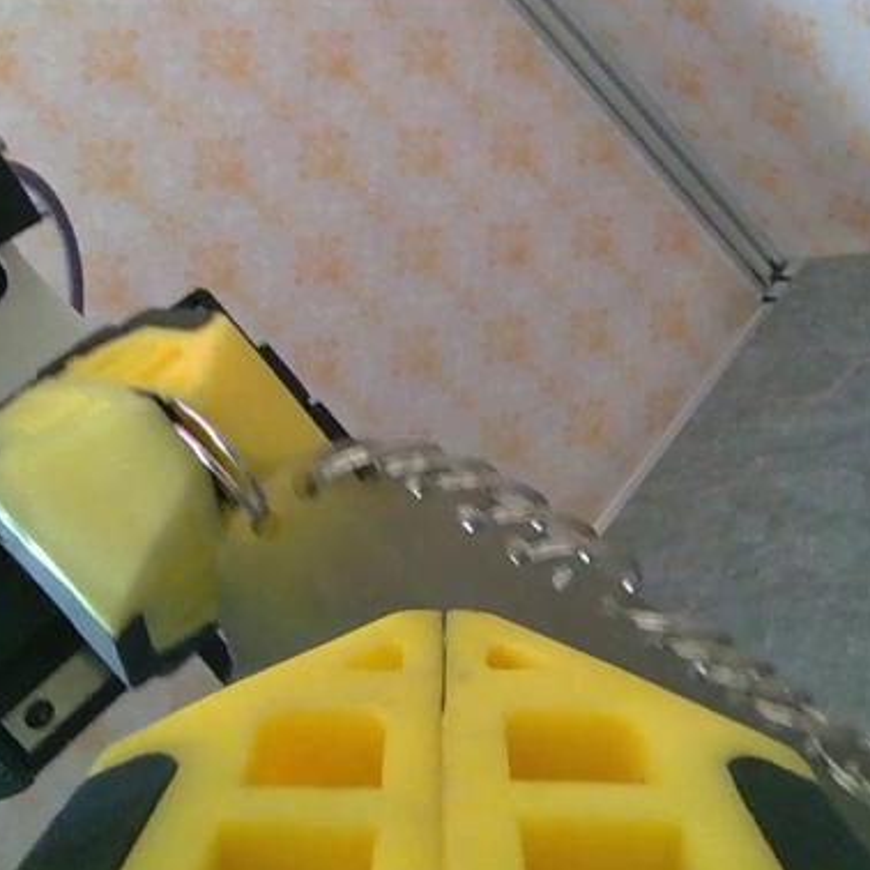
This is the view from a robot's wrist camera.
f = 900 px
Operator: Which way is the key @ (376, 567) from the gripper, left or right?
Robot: The key @ (376, 567)? left.
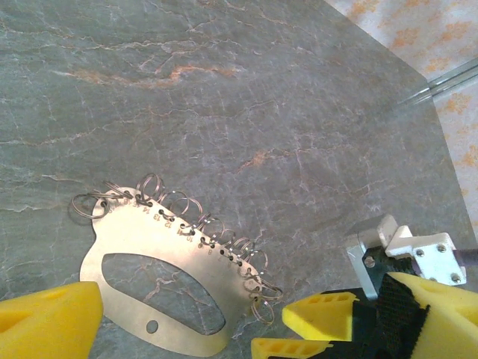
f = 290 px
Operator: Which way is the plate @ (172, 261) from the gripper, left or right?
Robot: The plate @ (172, 261)? left.
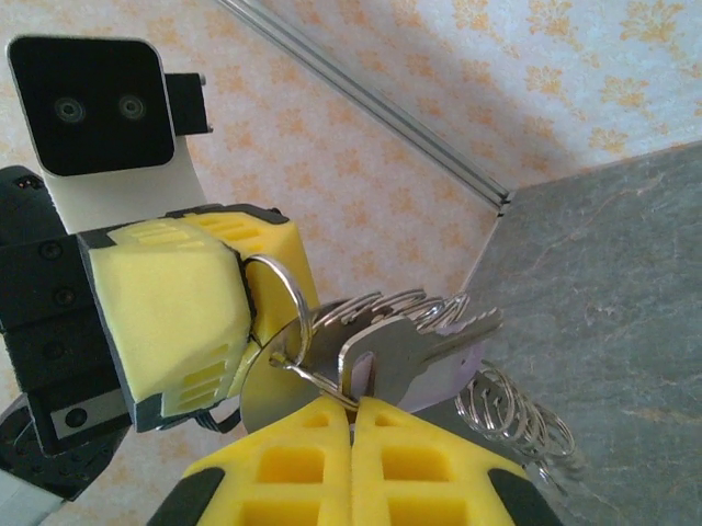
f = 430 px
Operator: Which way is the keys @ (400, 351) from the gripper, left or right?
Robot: The keys @ (400, 351)? right.
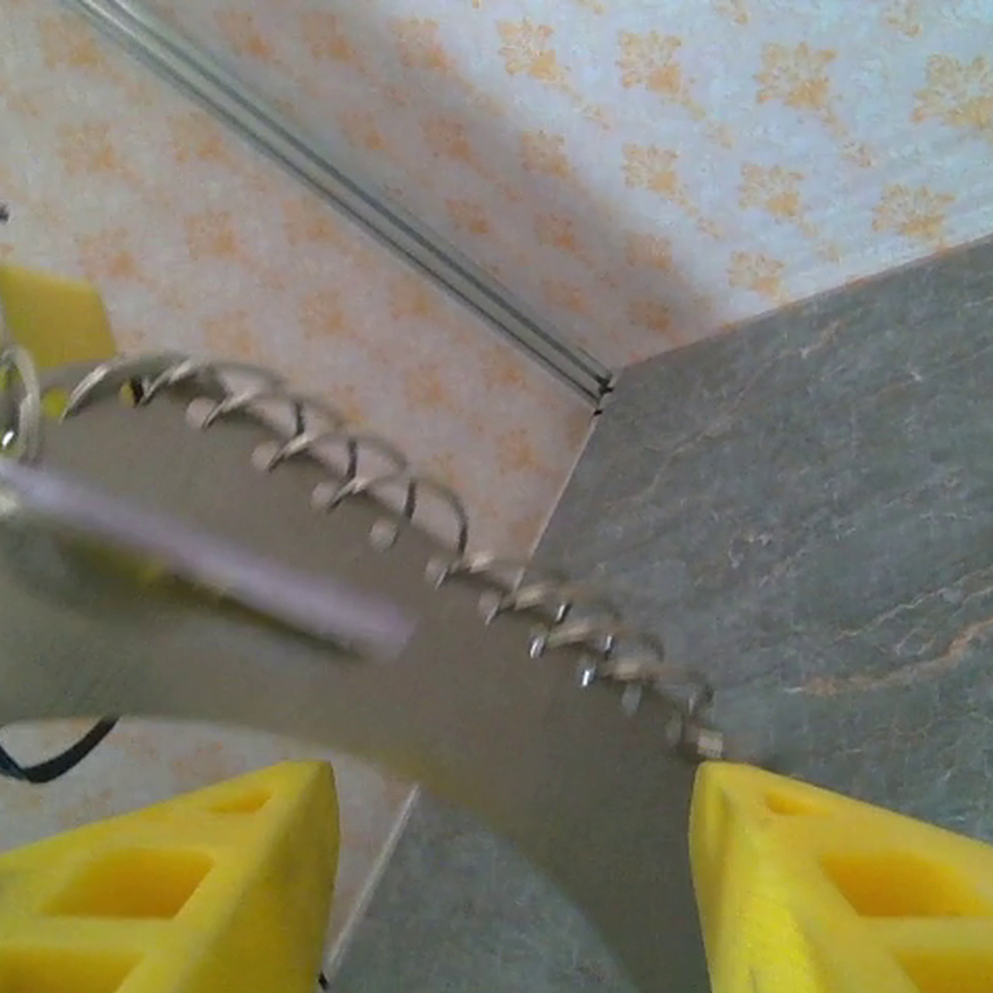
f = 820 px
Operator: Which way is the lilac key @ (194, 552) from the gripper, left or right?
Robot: The lilac key @ (194, 552)? left.
